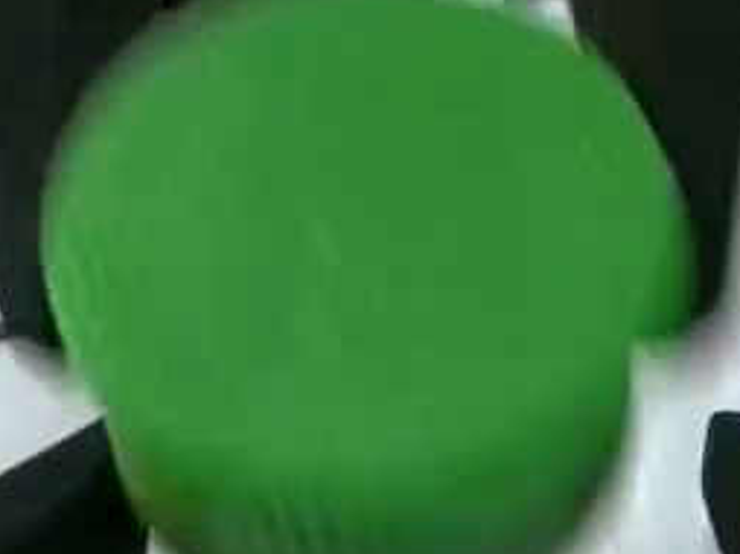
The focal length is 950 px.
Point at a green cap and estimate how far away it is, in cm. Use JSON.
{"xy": [365, 293], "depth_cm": 6.1}
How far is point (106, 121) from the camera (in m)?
0.069
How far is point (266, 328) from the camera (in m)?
0.060
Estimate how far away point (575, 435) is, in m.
0.062
